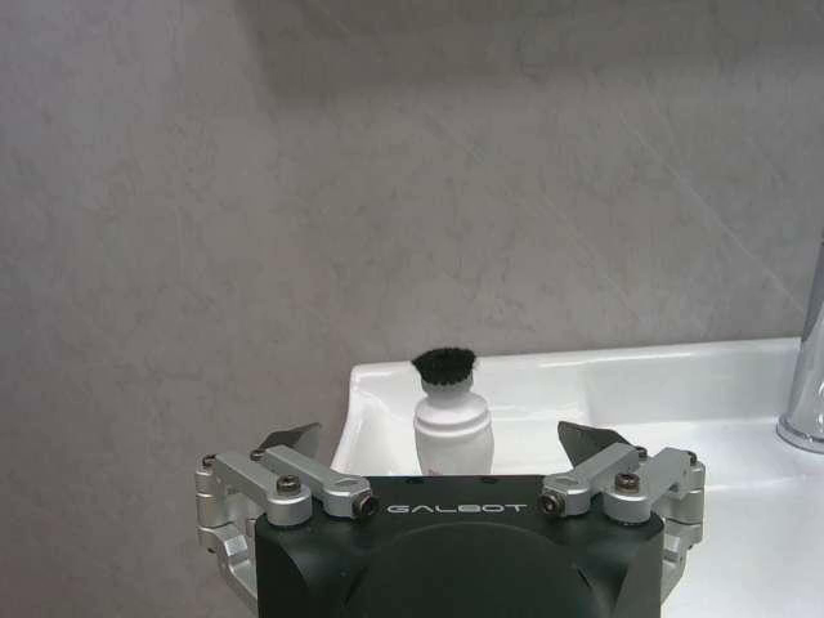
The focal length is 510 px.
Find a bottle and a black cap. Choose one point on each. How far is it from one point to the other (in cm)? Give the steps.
Bottle: pixel (453, 421), depth ≈ 24.5 cm
Black cap: pixel (444, 366), depth ≈ 24.9 cm
Gap across the image ≈ 2.7 cm
Depth gap = 24.9 − 24.5 = 0.4 cm
Straight-line distance = √(gap across the image² + depth gap²) = √(2.7² + 0.4²) = 2.7 cm
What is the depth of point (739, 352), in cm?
45.4
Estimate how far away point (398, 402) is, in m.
0.456
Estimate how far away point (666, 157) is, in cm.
43.4
